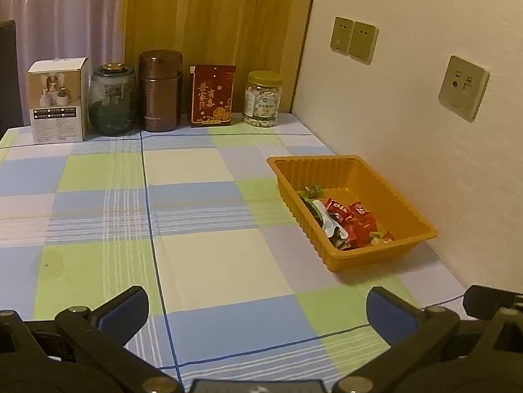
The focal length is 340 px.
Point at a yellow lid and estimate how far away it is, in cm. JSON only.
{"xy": [265, 78], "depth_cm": 85.4}
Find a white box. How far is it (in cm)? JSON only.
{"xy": [58, 101], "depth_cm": 64.2}
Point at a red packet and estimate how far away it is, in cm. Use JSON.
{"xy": [213, 96], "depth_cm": 81.8}
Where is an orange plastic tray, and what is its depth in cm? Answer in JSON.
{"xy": [386, 209], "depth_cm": 59.9}
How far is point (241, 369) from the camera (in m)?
0.347
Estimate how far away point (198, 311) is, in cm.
40.7
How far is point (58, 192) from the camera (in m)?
0.556
